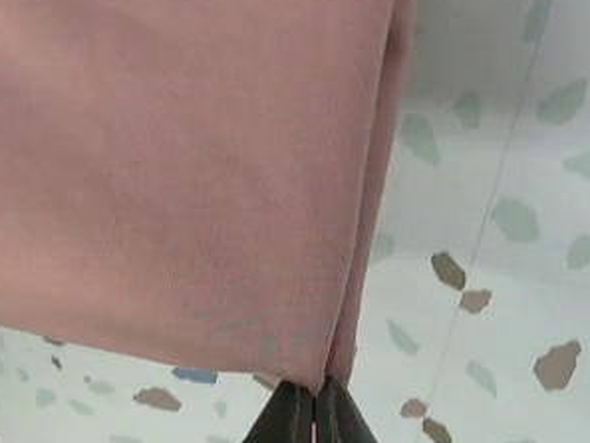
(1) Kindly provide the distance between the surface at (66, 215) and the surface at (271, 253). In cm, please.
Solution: 5.6 centimetres
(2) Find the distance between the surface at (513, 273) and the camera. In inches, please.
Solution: 9.0 inches
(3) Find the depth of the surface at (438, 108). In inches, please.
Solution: 8.4 inches
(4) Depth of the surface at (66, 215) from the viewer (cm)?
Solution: 20.6 centimetres
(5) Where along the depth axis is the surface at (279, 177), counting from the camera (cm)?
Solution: 19.2 centimetres
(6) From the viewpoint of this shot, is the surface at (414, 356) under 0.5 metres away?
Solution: yes
